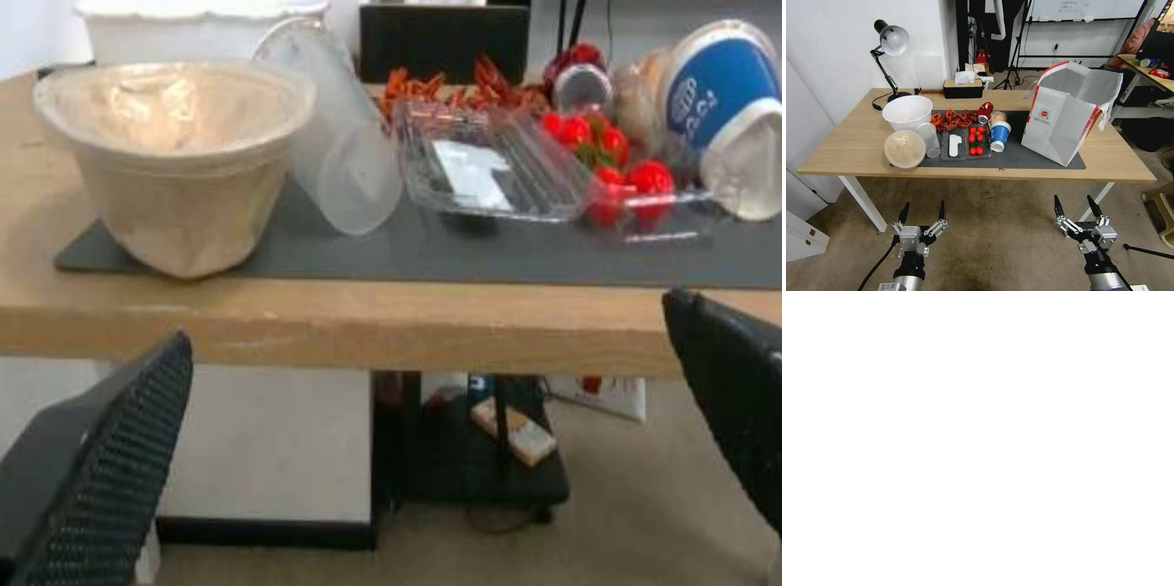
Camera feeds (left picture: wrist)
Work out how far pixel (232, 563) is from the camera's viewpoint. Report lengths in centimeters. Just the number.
111.6
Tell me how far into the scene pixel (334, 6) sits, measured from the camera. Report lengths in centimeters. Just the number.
80.9
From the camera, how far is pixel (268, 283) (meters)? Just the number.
0.295
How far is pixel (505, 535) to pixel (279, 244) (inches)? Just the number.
39.1
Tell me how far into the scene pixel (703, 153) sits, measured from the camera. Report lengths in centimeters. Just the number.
38.1
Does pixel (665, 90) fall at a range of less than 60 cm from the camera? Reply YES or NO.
YES
